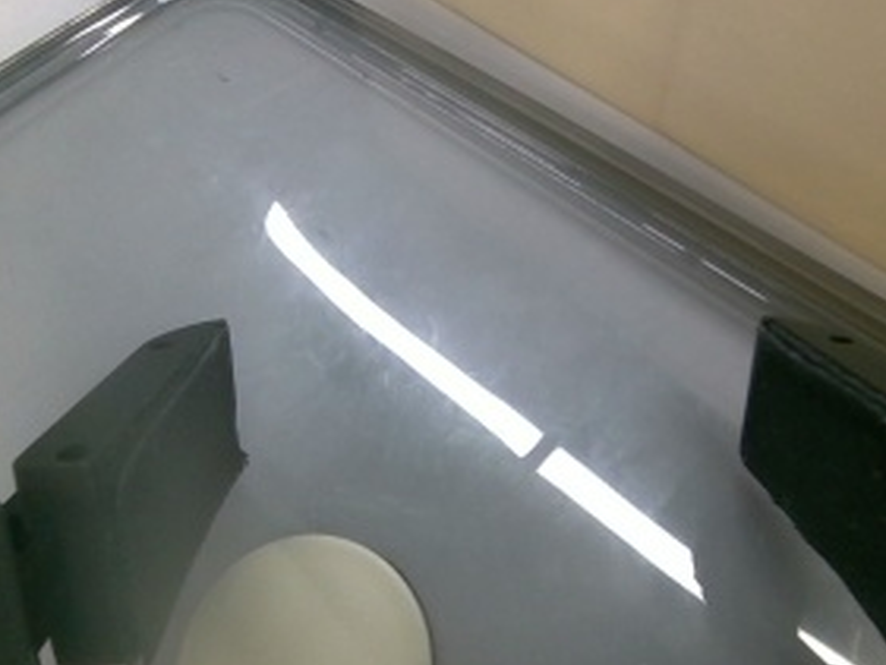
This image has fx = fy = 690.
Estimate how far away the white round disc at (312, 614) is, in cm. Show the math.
Actual size ≈ 3.4 cm
Endpoints: (197, 614), (420, 614)
Size in pixels = 420 − 197 = 223 px
Distance = focal length × actual size ÷ size in pixels = 690 × 3.4 ÷ 223 = 10.5 cm
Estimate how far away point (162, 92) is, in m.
0.16
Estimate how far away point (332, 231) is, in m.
0.14
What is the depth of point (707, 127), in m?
0.12
